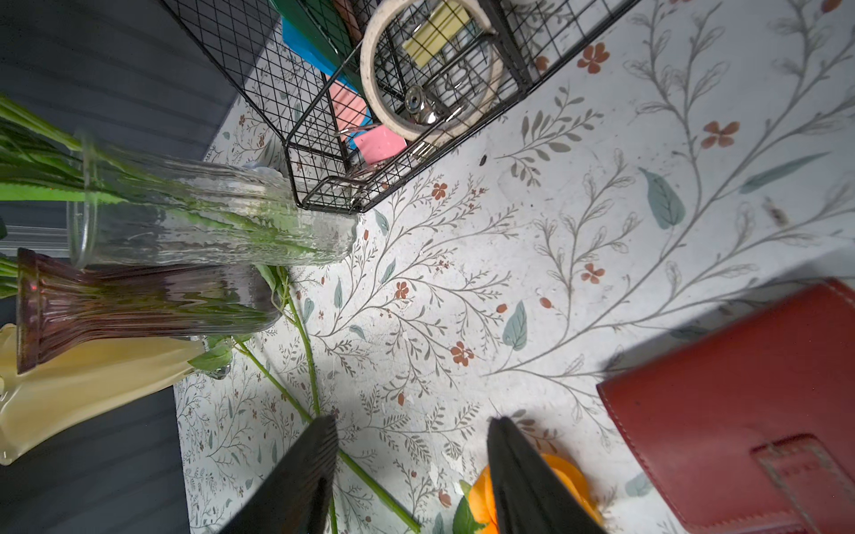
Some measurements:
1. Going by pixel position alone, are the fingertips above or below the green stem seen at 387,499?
above
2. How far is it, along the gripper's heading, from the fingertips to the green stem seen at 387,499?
3.9 inches
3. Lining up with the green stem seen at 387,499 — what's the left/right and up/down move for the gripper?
1.1 inches left, 9.0 inches down
